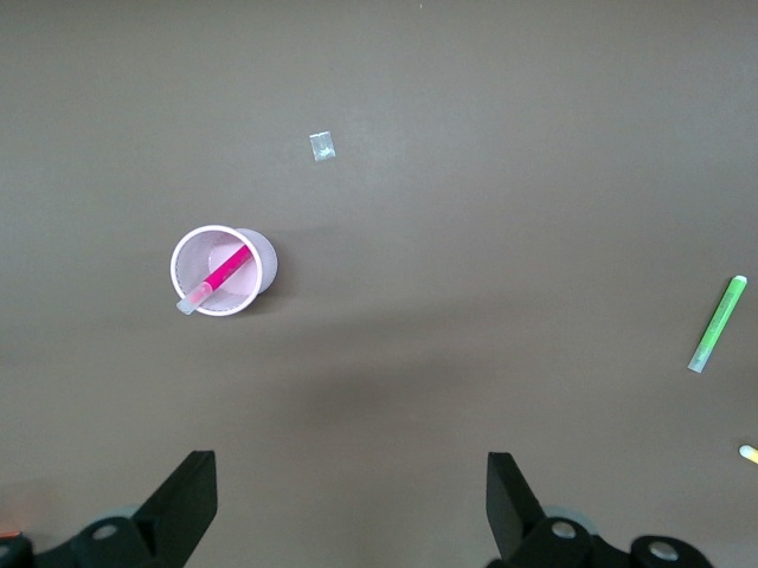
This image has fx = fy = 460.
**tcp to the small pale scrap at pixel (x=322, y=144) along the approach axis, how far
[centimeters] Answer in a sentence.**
Along where the gripper points, the separation between its tips and the small pale scrap at pixel (x=322, y=144) is 38.4 centimeters.

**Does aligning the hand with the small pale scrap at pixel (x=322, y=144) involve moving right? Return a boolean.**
false

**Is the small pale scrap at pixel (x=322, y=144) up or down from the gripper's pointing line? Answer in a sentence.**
To aim directly at the small pale scrap at pixel (x=322, y=144), the end effector must shift, in its own frame, up.

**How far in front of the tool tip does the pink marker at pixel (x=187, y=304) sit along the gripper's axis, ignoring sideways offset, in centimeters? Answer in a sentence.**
In the gripper's forward direction, the gap from the tips to the pink marker at pixel (x=187, y=304) measures 28.8 centimeters.

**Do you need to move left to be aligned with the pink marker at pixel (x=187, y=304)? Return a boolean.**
true

